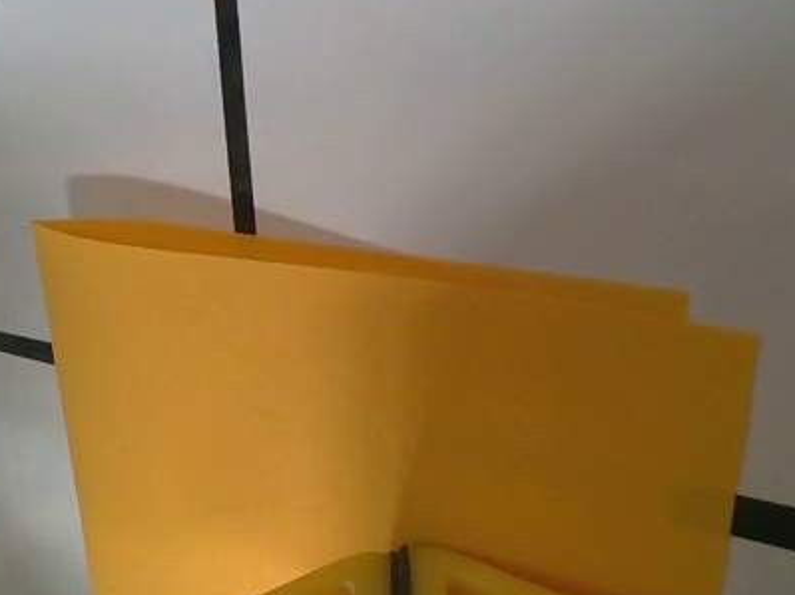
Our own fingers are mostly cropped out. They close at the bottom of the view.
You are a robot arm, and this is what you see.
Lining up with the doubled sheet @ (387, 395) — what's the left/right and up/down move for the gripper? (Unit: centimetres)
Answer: Left: 0.2cm, up: 2.4cm.
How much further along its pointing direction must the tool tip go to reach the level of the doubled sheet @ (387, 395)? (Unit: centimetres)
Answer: Around 0.7cm.
